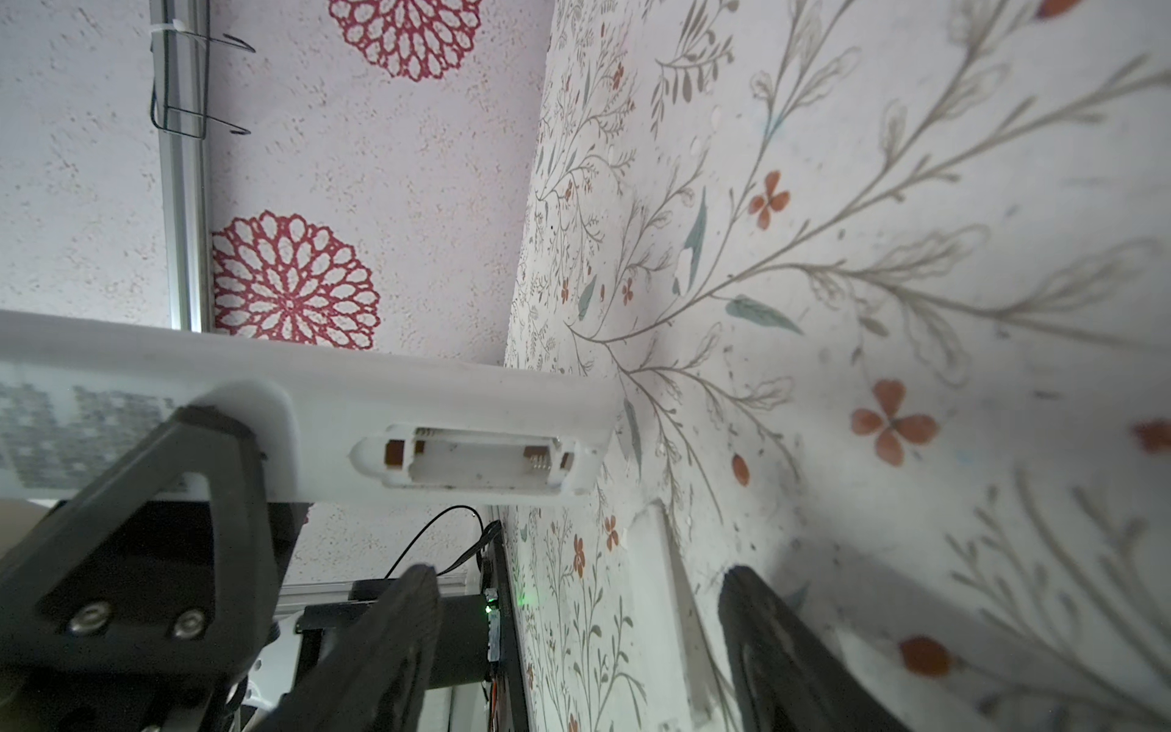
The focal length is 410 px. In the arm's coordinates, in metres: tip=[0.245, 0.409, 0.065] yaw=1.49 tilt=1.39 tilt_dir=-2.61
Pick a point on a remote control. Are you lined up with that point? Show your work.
Remote control: at (392, 406)
Going straight down, the gripper lands at: (741, 585)
Gap right in the image: about -0.021 m
Gap up in the image: about 0.043 m
Image right, in the arm's axes = (cos(yaw), sin(yaw)) = (cos(1.49), sin(1.49)) = (0.081, 0.997)
Image up, in the arm's axes = (-sin(yaw), cos(yaw)) = (-0.997, 0.081)
Move = gap right * image right + gap up * image up = -0.021 * (0.081, 0.997) + 0.043 * (-0.997, 0.081) = (-0.045, -0.017) m
Goal = tip + move = (0.245, 0.409) + (-0.045, -0.017) = (0.200, 0.392) m
Distance to move = sqrt((-0.045)^2 + (-0.017)^2) = 0.048 m
Lined up (within 0.02 m)? 0.048 >= 0.02, so no
